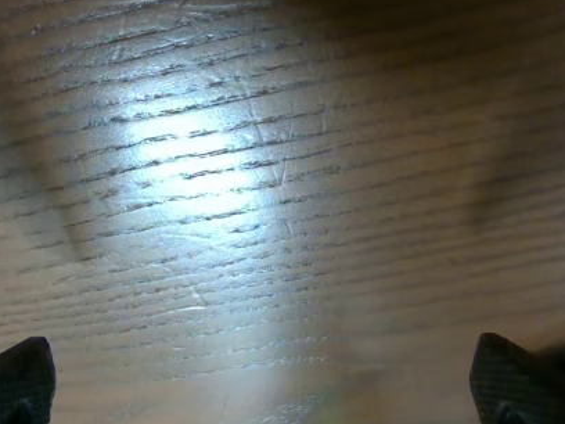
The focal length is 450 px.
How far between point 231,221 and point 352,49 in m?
0.045

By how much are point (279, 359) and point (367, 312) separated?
0.033 meters

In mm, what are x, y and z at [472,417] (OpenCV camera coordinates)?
(75, 81, 180)

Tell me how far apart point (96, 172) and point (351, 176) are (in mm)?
54

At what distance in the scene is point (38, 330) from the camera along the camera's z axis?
12.1 centimetres

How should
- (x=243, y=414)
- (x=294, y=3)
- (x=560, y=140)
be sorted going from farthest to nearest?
(x=243, y=414) > (x=560, y=140) > (x=294, y=3)

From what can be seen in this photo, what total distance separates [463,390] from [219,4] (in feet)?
0.506

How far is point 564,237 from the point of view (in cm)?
11.8

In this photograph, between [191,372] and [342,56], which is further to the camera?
[191,372]

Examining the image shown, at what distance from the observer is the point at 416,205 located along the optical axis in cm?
10.6

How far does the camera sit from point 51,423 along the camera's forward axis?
0.504 feet

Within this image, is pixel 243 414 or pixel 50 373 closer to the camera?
pixel 50 373

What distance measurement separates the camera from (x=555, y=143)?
3.86 inches

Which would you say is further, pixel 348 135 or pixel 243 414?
pixel 243 414

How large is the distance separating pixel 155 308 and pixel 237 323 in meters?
0.023

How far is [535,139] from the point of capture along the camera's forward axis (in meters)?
0.097

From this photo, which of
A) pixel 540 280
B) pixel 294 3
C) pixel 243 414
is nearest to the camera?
pixel 294 3

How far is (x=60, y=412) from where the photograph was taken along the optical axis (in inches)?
5.89

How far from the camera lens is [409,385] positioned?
6.27 inches

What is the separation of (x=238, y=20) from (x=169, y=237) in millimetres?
52

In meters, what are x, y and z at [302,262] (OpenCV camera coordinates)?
(0.005, 0.013, 0.114)

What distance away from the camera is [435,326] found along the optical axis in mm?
138

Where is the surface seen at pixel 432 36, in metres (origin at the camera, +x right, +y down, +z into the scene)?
(0.027, -0.031, 0.080)
